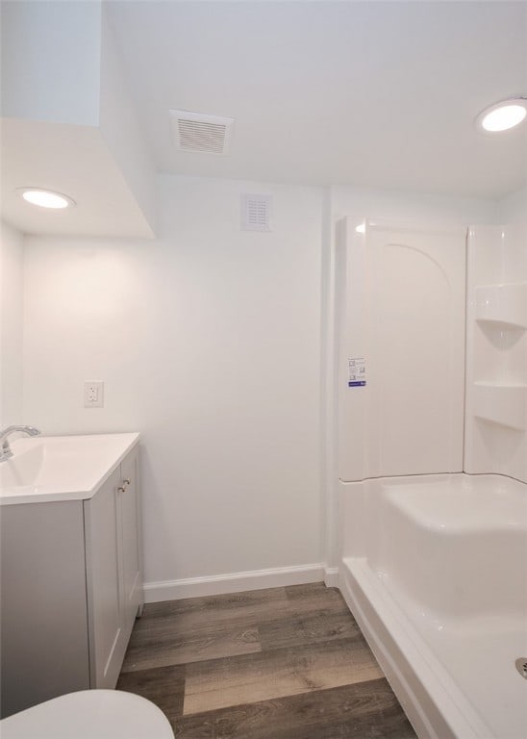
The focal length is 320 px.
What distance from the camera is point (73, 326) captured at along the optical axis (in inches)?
68.2

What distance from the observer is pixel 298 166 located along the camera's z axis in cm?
172

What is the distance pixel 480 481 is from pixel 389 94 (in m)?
2.08

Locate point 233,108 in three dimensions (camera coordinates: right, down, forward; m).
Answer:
(-0.12, -1.06, 1.30)

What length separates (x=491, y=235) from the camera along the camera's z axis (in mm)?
1950

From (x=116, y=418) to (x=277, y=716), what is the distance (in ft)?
4.89

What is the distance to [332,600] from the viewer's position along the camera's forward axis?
1853 mm

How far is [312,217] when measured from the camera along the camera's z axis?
76.2 inches

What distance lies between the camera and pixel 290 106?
1294 mm

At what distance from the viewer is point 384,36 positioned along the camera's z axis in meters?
1.01

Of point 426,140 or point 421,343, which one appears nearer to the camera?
point 426,140

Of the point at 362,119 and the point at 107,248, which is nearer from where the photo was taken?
the point at 362,119

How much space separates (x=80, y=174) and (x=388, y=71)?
1.15m

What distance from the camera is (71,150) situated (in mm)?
1002

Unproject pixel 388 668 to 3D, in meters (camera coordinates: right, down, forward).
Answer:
(0.54, 1.28, 1.38)

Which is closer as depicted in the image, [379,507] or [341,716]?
[341,716]

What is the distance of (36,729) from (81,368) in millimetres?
1388

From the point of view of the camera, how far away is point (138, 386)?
70.9 inches

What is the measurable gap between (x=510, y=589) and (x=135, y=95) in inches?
108

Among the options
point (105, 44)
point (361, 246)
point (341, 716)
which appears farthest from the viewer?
point (361, 246)

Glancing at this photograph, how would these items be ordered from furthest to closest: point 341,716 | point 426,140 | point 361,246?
point 361,246 → point 426,140 → point 341,716

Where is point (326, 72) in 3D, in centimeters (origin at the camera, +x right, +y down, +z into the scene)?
(22, -105, 114)

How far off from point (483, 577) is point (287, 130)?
2.29 metres
